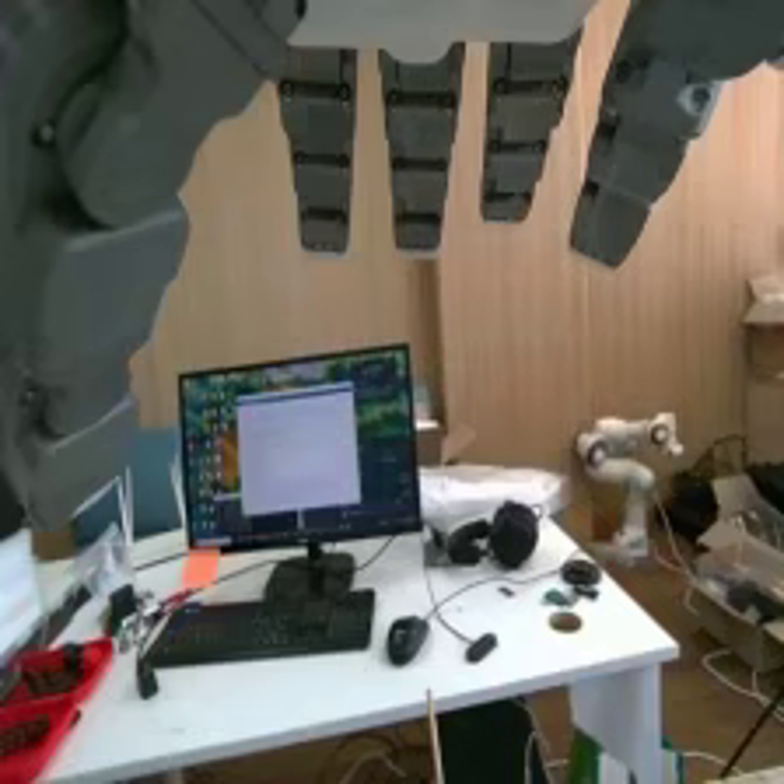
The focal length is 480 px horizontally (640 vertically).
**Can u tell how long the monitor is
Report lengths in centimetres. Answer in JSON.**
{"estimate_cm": 53.6}

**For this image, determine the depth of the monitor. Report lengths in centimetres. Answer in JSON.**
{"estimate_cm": 108.7}

